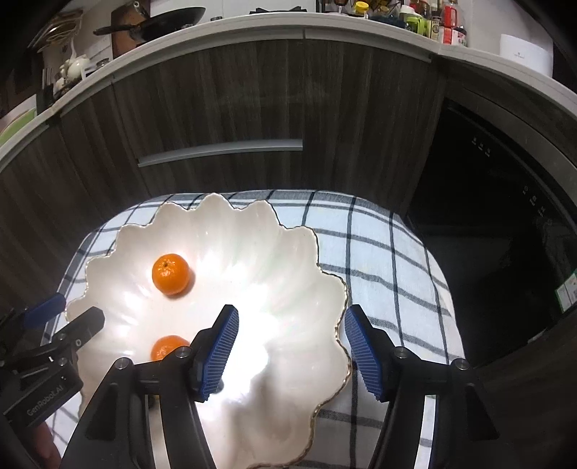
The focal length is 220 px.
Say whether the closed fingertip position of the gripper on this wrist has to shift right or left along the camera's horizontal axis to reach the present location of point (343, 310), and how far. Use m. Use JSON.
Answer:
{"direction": "right", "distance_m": 0.036}

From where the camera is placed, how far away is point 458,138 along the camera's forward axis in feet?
1.298

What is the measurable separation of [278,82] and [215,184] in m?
0.398

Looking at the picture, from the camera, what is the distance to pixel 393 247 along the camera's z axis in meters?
0.264

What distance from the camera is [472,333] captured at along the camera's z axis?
382 millimetres

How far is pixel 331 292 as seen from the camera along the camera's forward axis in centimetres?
16.9

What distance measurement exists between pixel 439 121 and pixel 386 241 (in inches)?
19.78

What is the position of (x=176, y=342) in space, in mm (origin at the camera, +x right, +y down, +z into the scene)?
(-99, 80, 160)

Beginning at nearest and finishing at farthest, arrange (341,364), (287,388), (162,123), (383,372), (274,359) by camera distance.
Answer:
(383,372) → (341,364) → (287,388) → (274,359) → (162,123)

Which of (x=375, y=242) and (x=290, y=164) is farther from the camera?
(x=290, y=164)

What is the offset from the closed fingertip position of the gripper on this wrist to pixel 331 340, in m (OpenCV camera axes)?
(0.028, 0.030, 0.020)

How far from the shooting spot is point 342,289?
0.525 feet

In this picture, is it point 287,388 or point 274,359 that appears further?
point 274,359

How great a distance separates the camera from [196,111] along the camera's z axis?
1.661ft

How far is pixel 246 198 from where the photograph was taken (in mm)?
332

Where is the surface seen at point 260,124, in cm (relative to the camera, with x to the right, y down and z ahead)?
(-8.8, -35.4, 55.6)

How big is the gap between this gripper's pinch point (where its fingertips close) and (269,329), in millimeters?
87

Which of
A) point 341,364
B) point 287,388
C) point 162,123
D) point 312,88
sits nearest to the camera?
point 341,364

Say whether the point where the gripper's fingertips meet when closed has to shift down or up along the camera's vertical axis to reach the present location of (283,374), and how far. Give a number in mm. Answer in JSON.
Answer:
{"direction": "down", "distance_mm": 70}

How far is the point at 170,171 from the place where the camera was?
0.654 metres

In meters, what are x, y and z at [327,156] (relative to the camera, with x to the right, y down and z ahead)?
(0.113, -0.285, 0.638)

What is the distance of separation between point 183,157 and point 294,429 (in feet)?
2.438

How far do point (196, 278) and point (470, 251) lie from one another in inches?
24.23

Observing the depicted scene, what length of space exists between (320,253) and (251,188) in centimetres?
53.6

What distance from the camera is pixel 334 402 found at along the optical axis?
0.523 feet

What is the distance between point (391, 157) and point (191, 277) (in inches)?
26.24

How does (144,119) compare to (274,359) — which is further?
(144,119)
